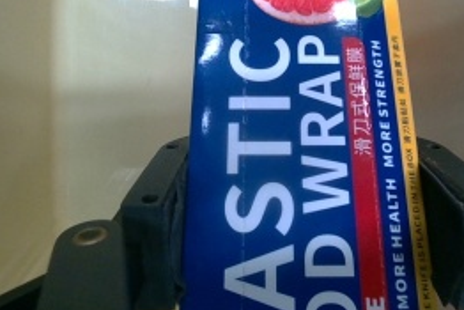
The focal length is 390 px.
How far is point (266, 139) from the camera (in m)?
0.084
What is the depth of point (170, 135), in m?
0.228
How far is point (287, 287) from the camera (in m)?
0.077
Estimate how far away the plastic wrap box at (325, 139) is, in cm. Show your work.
Actual size ≈ 5.0 cm
Edge pixels: (190, 139), (415, 139)
Apparent size = 415 − 190 = 225 px
Depth = focal length × actual size / apparent size = 390 × 5.0 / 225 = 8.7 cm
